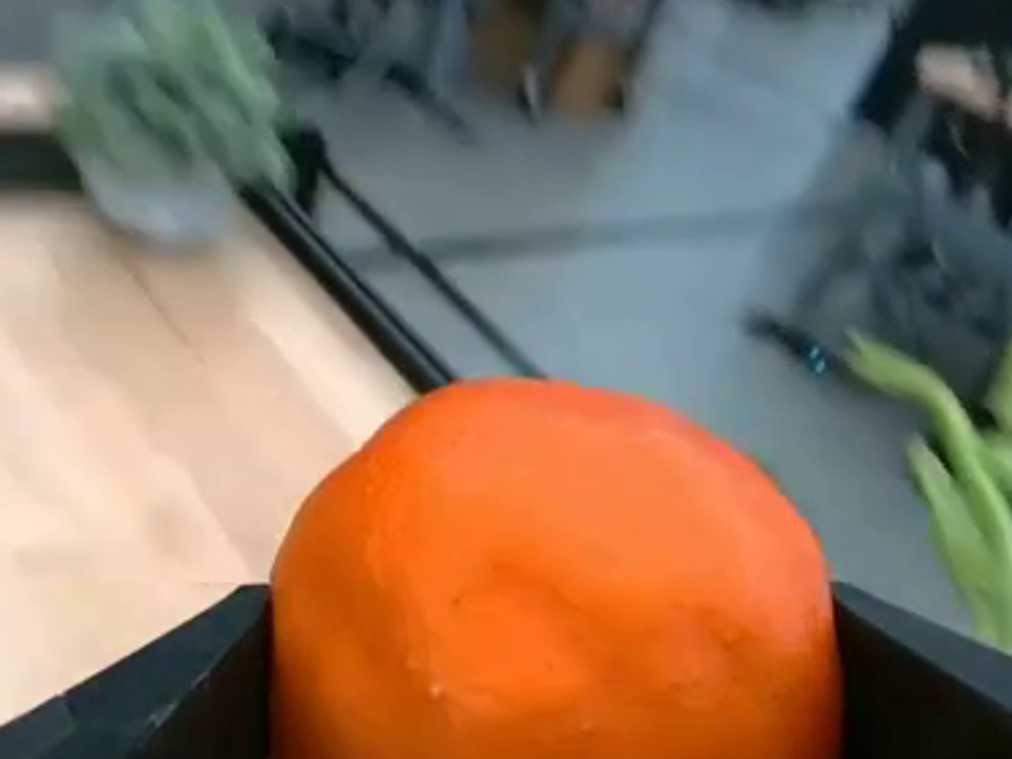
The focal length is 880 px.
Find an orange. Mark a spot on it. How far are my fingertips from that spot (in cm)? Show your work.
Where the fingertips would meet: at (538, 617), depth ≈ 10.9 cm
Orange: at (561, 678), depth ≈ 8.1 cm
Forward = object depth - fingertip depth = 8.1 - 10.9 = -2.8 cm
Right of the fingertips ≈ -0.1 cm
Down from the fingertips ≈ 0.1 cm
Total distance = √(forward² + right² + down²) = √((-2.8)² + (-0.1)² + 0.1²) = 2.8 cm
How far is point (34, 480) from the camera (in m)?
0.415
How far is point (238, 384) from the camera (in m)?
0.508
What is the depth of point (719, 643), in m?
0.084
